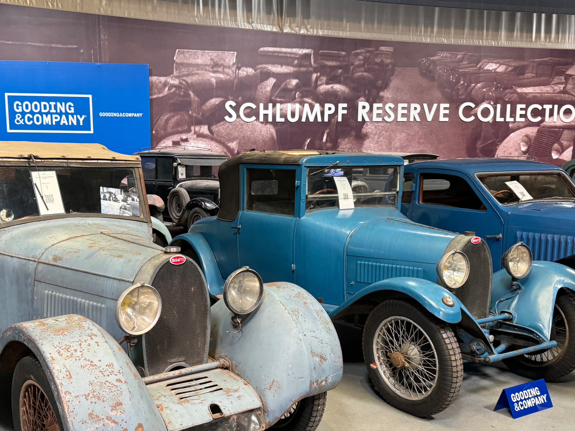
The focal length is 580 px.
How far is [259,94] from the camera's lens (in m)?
12.2

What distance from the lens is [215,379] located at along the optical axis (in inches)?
109

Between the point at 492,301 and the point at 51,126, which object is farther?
the point at 51,126

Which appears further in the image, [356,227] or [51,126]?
[51,126]

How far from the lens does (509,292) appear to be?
4.41 metres

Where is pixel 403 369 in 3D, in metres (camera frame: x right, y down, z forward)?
(0.75, 1.01, 3.80)

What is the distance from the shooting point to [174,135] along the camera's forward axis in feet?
38.4

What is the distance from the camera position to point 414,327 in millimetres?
3750

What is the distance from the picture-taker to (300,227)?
451 cm

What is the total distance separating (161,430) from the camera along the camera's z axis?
2247 millimetres

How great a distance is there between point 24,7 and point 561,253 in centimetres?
1022

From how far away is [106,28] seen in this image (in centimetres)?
1120

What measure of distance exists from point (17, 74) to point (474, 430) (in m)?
10.1

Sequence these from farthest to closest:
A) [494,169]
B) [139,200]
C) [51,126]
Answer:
[51,126] > [494,169] > [139,200]

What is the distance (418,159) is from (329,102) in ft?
9.62

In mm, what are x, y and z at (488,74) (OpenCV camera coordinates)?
(4355, -3054, 13539)

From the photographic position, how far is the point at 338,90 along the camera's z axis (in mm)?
12722

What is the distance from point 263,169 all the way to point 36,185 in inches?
75.6

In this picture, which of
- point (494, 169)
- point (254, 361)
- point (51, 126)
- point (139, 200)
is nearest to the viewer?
point (254, 361)

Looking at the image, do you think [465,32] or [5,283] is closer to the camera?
[5,283]

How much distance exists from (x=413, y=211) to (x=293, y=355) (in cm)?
345

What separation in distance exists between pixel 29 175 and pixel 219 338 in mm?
1605

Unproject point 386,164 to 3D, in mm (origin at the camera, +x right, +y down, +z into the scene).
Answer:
(822, -418, 5061)
